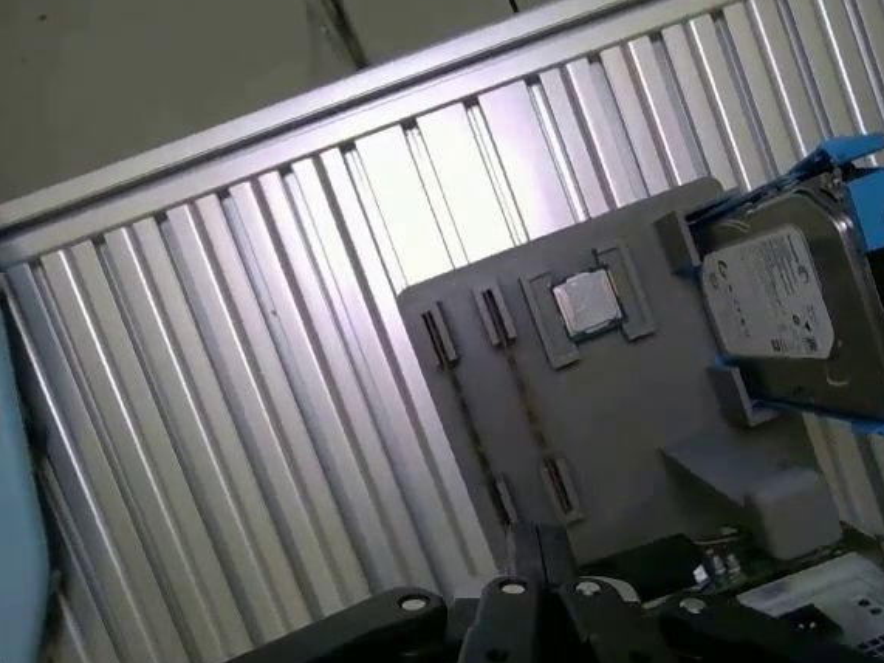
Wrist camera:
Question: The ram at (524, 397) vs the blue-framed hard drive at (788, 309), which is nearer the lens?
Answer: blue-framed hard drive

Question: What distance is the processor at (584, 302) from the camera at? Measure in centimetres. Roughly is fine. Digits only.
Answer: 35

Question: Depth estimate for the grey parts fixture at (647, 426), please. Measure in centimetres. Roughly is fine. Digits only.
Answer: 37

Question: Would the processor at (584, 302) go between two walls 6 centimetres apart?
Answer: yes

